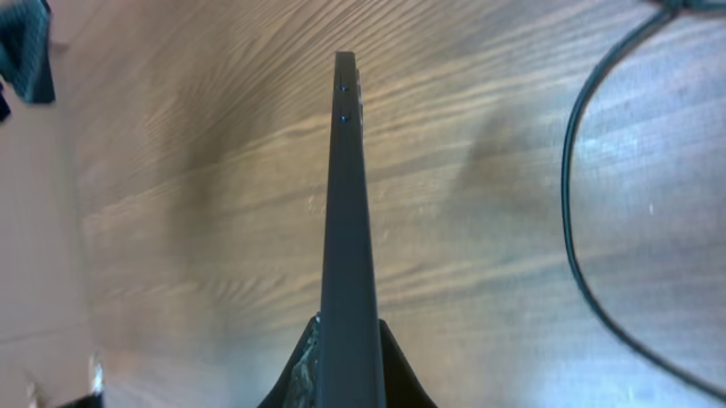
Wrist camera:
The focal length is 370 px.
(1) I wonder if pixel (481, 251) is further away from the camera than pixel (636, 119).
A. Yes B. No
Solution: A.
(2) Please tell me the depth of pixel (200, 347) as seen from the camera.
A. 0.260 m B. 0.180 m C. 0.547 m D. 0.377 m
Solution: C.
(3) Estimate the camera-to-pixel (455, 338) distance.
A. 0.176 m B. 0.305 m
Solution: B.
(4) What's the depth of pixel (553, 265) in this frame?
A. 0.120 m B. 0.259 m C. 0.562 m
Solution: B.
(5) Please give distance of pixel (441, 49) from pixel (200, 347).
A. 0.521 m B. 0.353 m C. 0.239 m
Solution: A.
